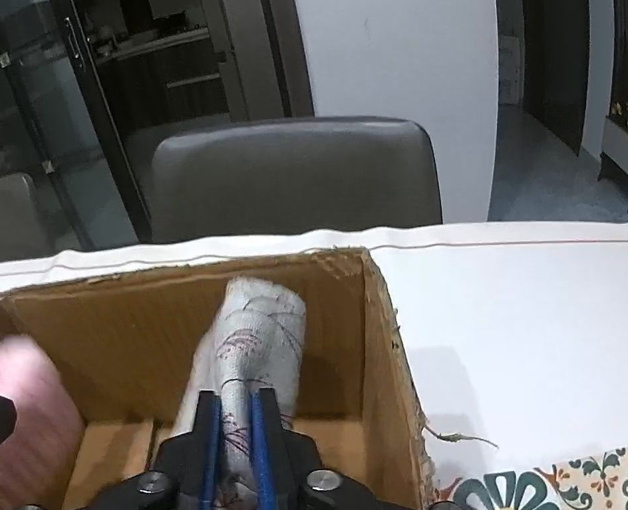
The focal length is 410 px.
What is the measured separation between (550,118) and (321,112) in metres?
2.302

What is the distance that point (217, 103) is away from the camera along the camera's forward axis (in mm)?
2995

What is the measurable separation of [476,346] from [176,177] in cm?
40.3

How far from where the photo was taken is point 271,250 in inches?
18.02

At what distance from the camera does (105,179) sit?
1.484 m

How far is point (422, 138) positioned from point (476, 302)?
0.654 feet

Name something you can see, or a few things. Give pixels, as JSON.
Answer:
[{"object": "patterned tile tablecloth", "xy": [627, 507]}]

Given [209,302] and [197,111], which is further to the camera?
[197,111]

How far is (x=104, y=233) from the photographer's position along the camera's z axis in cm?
164.4

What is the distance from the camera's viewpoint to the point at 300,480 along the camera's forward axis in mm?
75

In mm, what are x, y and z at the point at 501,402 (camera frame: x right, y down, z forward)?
(150, 108, 281)

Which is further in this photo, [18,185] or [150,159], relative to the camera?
[150,159]

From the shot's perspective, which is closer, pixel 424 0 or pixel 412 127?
pixel 412 127

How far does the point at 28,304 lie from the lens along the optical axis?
0.202 m

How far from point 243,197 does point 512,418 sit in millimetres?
387

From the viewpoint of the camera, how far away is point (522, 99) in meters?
2.912

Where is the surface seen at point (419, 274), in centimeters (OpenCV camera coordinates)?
(10.7, 1.8, 40.6)

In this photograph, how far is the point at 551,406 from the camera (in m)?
0.270
